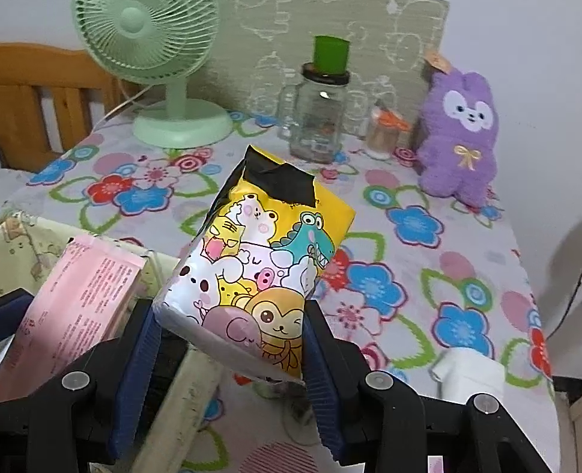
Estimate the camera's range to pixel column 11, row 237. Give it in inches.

Looks like 9.2in.

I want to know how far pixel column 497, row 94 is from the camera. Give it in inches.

That's 21.7in.

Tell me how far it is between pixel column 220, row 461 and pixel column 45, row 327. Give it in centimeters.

Approximately 17.1cm.

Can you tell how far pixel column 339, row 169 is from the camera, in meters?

About 0.547m.

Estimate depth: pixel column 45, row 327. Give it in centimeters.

Approximately 12.0cm.

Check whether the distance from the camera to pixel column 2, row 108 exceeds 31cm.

yes

